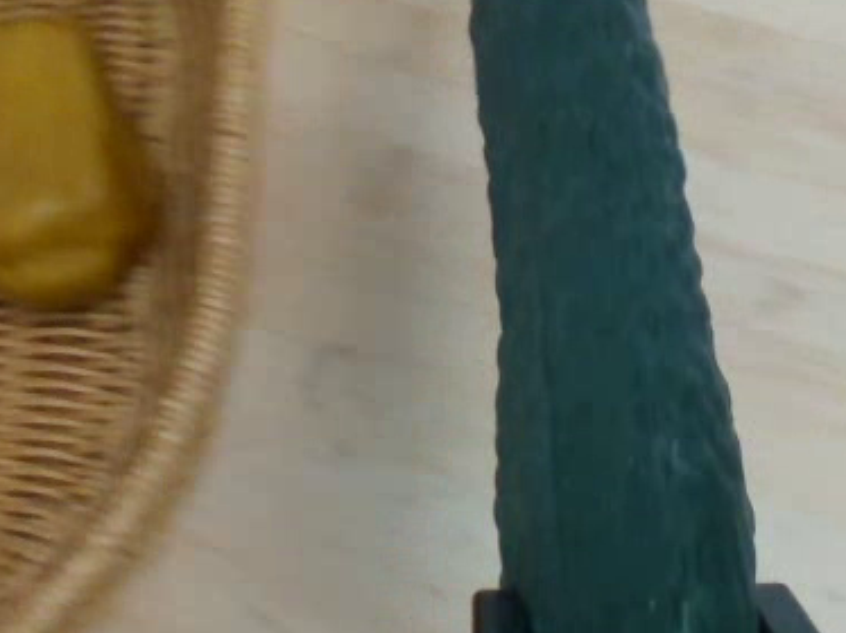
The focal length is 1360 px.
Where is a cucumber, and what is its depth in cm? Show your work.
Position in the image: (625, 516)
Endpoints: (499, 436), (730, 405)
Size in pixels = sqrt((730 - 499)^2 + (436 - 405)^2) = 233 px
Actual size: about 3.2 cm
Depth = focal length * actual size / size in pixels = 1360 * 3.2 / 233 = 18.7 cm
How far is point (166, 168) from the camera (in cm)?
41.1
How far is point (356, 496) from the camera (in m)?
0.400
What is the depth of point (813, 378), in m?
0.395
